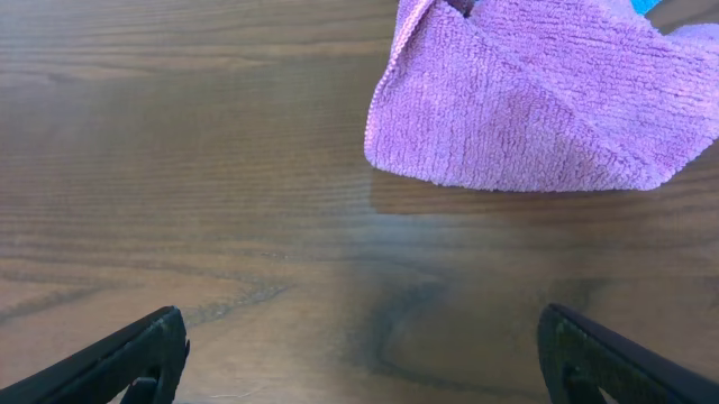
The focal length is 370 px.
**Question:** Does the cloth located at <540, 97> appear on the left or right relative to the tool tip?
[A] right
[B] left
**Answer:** [A]

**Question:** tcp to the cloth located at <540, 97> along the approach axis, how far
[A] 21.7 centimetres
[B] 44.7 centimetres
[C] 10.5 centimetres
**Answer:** [C]

